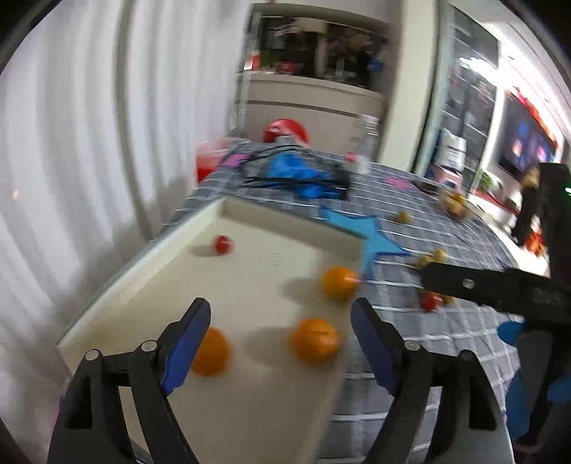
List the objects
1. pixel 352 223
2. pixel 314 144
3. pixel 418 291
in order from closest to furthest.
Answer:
pixel 418 291 → pixel 352 223 → pixel 314 144

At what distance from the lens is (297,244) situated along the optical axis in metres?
0.277

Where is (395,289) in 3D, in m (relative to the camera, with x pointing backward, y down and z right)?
(-0.236, 0.055, 0.139)

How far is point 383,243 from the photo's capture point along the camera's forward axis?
0.304 m

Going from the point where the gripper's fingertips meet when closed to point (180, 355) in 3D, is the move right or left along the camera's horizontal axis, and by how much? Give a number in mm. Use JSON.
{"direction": "left", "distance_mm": 38}

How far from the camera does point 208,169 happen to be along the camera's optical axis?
1.015 m

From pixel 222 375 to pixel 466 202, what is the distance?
2.139 feet

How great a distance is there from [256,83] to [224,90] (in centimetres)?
24.7

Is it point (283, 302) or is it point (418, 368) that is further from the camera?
point (283, 302)

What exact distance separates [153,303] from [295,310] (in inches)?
5.46

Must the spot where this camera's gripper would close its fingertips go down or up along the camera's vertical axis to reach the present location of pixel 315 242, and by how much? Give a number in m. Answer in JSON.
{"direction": "up", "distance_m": 0.037}

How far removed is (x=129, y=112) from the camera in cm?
42.5

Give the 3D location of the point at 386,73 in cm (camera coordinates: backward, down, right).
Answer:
(-118.0, -133.8, 83.2)

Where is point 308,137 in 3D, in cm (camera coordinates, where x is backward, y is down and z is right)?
(-148.9, -78.9, 21.2)

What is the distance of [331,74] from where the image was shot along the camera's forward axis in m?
1.545

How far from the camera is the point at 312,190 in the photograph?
38.0cm

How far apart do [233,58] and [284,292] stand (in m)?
1.620

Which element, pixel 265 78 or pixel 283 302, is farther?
pixel 265 78

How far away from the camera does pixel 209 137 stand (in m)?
1.268

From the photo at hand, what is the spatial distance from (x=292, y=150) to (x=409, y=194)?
329 millimetres

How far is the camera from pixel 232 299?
20.3 cm

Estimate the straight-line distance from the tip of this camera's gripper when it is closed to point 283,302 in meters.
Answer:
0.080

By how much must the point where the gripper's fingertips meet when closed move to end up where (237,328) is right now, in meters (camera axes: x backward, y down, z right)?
(-0.049, 0.039, -0.037)

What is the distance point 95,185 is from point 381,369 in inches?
25.04

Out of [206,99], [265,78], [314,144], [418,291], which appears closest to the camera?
[418,291]

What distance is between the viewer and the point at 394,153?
1.377m

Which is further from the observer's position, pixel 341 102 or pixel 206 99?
pixel 341 102
